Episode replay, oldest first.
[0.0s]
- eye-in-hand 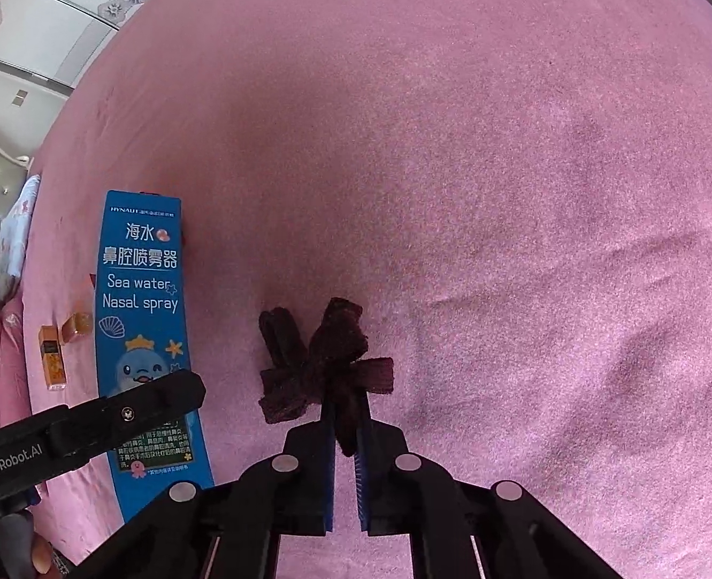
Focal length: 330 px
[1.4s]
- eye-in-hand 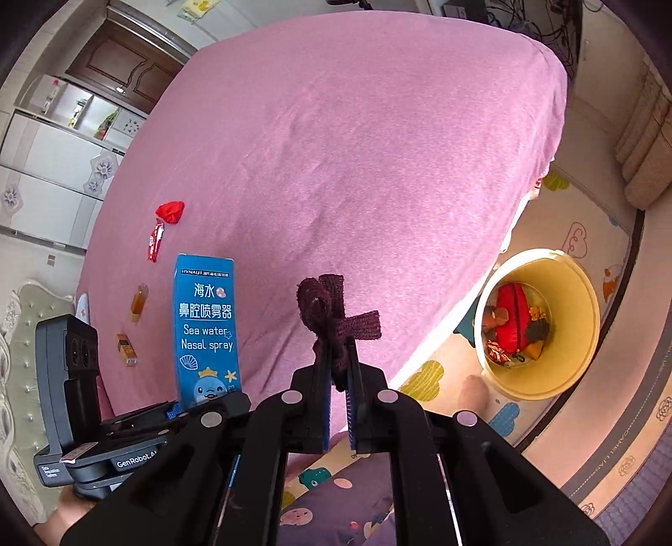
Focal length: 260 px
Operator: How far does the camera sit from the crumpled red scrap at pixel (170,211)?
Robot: around 17.4 inches
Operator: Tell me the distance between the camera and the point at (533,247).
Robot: around 23.1 inches
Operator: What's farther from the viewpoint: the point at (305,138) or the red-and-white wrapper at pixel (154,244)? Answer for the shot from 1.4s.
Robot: the red-and-white wrapper at pixel (154,244)
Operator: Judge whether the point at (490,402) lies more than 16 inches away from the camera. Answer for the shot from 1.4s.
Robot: yes
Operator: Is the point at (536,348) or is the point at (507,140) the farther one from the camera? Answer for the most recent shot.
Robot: the point at (536,348)
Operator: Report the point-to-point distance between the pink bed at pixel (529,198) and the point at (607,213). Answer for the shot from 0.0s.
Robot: around 1.5 inches
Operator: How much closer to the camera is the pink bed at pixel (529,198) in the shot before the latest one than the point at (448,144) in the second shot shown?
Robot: 3.9 inches
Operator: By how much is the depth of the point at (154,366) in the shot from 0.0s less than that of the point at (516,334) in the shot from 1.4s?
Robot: 16.9 inches
